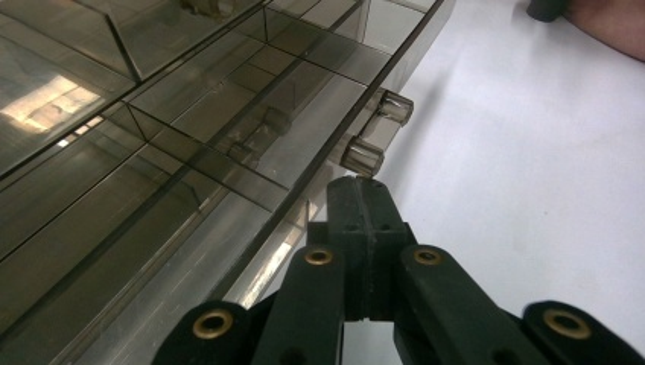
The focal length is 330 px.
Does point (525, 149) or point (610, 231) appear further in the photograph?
point (525, 149)

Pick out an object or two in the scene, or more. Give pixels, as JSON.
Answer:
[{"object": "little clear handle", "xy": [378, 131]}]

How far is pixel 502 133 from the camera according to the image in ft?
0.618

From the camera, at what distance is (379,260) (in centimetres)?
7.7

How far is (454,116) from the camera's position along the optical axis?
0.192 m

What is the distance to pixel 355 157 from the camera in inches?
4.29

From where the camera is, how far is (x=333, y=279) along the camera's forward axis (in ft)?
0.210

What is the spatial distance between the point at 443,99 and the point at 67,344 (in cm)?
20.4

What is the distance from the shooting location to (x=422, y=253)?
0.072 metres

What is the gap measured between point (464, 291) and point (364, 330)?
2.95 inches

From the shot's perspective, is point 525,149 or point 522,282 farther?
point 525,149

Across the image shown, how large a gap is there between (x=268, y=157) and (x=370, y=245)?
9.8 cm

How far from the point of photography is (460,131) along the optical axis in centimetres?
18.6

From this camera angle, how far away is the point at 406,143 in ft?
0.580

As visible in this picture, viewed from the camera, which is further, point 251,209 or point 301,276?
point 251,209

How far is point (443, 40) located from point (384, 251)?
20.8 centimetres

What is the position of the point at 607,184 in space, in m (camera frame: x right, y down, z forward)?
(0.152, 0.001, 0.175)

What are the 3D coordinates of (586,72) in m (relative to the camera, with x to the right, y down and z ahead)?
(0.184, -0.077, 0.228)
